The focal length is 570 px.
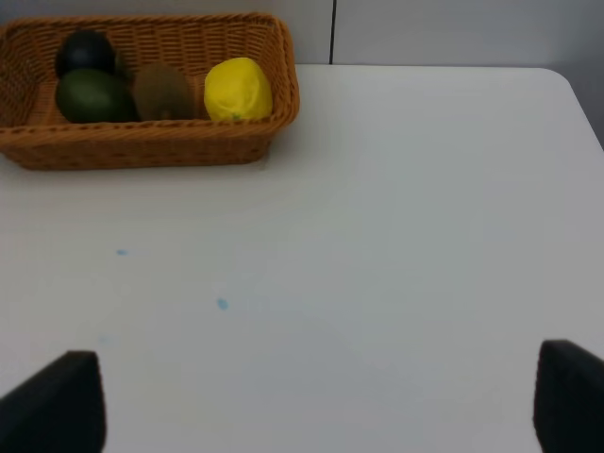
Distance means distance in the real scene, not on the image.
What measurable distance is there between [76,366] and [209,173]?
390 mm

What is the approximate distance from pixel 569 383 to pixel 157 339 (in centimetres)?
31.5

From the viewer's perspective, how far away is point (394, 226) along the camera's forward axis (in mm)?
452

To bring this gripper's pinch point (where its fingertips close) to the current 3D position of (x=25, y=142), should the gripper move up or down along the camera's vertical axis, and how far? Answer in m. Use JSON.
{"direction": "up", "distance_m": 0.094}

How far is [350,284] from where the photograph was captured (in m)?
0.414

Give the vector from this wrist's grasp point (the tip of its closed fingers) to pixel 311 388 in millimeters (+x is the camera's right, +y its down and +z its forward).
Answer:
(2, 69, 240)

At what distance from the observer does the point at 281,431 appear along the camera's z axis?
0.341 m

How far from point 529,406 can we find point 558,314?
77 millimetres

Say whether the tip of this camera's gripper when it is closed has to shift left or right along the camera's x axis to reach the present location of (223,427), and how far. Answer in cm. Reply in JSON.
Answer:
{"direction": "left", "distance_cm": 5.1}

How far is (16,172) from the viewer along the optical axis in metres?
0.485

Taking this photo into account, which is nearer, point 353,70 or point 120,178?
point 120,178

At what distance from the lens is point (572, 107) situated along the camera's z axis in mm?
561

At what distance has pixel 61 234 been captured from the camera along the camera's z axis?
0.440 meters

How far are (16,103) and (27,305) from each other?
20.2cm

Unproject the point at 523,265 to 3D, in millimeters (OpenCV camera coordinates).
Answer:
(166, 27, 427)

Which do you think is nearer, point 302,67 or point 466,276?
point 466,276

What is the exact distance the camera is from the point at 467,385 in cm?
36.3

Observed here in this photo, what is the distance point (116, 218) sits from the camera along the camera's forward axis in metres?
0.452

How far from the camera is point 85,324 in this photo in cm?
38.8

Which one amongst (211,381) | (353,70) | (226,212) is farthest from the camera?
(353,70)

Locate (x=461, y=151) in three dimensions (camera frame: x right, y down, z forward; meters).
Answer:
(0.145, -0.071, 0.513)

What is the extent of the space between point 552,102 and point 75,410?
0.565 metres

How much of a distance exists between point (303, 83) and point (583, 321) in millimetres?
341

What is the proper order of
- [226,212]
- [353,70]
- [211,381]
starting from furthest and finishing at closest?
[353,70]
[226,212]
[211,381]

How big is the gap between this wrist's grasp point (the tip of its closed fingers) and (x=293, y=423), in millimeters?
241

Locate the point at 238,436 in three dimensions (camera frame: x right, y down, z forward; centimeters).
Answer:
(-3.7, 12.2, 33.9)

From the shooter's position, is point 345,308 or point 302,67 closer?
point 345,308
